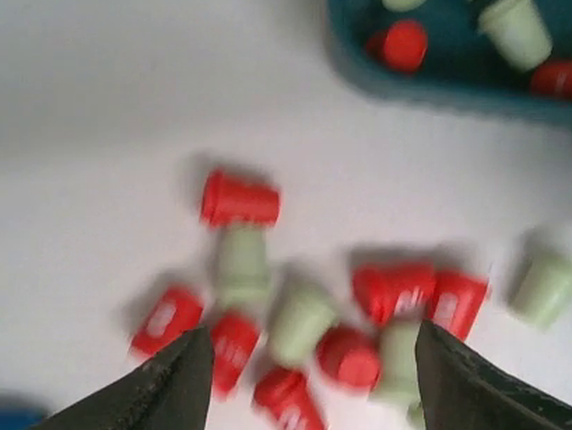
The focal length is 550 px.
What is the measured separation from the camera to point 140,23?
0.350 metres

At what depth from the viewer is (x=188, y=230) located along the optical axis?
339 millimetres

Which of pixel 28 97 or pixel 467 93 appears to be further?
pixel 28 97

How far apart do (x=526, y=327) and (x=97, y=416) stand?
323 mm

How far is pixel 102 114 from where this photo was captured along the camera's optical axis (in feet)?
1.122

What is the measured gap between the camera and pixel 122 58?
34.7cm

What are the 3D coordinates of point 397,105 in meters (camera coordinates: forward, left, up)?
(0.359, -0.072, 0.070)

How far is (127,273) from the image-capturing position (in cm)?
33.3

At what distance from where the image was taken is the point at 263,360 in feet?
1.088

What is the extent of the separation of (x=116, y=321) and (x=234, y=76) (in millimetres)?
169

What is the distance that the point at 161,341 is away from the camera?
0.301m

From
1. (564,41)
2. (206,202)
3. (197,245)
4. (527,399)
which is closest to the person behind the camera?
(527,399)

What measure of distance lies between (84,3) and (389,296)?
26.0 centimetres

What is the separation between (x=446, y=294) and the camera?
0.322m

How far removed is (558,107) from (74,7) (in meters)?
0.292

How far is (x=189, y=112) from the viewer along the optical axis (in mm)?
347

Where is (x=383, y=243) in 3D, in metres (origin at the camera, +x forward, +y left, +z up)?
(0.349, -0.062, -0.018)

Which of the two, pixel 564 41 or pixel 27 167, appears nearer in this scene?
pixel 27 167

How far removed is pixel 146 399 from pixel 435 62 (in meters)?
0.316

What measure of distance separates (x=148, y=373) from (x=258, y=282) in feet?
0.638

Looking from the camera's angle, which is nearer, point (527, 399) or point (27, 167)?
point (527, 399)

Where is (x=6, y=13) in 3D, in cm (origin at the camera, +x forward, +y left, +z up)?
(34.3, 17.4, 12.4)

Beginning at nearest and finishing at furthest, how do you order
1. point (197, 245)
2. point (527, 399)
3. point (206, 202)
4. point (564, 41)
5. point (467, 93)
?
point (527, 399) < point (467, 93) < point (206, 202) < point (197, 245) < point (564, 41)
